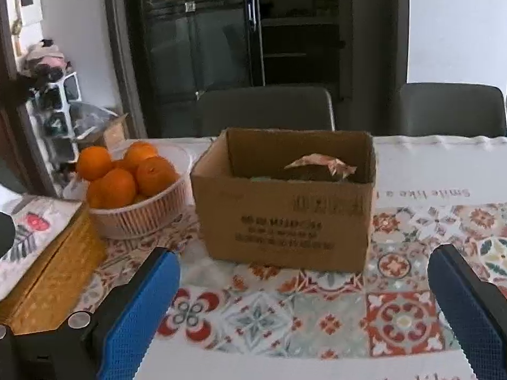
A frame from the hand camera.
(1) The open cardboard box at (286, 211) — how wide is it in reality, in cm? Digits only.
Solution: 22.8
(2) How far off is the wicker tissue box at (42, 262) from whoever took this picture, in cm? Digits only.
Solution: 33.2
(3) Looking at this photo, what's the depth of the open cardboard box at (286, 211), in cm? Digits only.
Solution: 40.5
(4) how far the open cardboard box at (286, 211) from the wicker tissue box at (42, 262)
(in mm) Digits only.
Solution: 346
